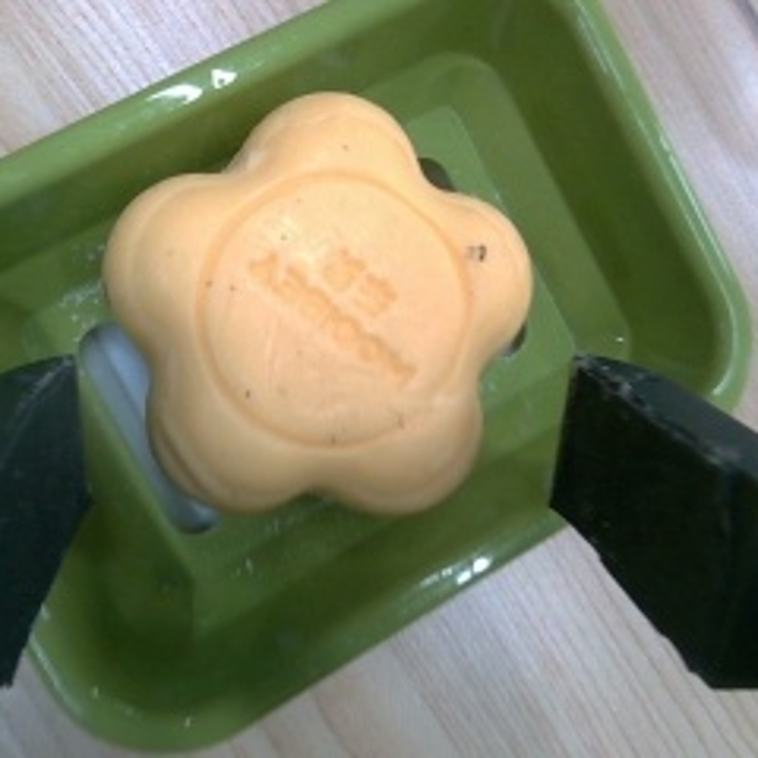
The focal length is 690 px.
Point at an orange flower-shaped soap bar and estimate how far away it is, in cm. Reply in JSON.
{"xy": [320, 282], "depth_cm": 9.0}
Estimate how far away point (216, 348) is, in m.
0.089
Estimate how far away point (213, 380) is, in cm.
8.9
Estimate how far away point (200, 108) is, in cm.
10.3
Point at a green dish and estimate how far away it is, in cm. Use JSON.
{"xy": [197, 623], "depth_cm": 11.7}
